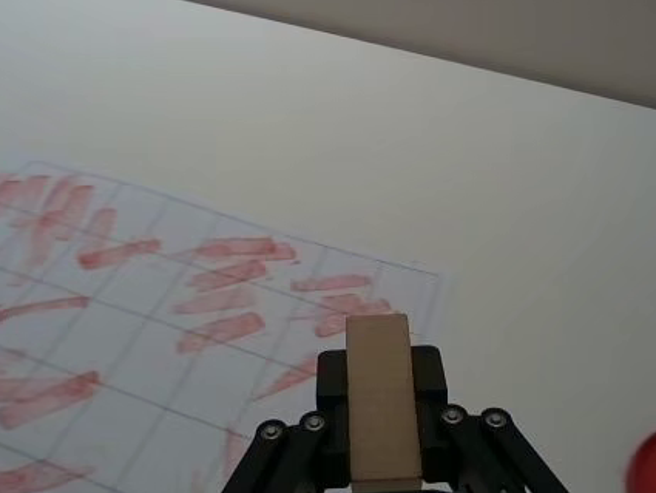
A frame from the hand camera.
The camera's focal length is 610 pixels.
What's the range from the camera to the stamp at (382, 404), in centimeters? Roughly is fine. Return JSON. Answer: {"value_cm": 16}
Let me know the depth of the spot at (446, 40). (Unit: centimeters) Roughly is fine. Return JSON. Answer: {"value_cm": 46}
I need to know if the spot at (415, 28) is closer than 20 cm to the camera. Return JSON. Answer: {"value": false}
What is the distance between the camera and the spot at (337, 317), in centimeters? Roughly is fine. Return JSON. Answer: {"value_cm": 31}
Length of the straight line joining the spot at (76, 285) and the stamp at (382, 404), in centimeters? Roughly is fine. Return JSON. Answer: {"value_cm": 23}
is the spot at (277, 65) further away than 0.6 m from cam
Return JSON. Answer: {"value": false}
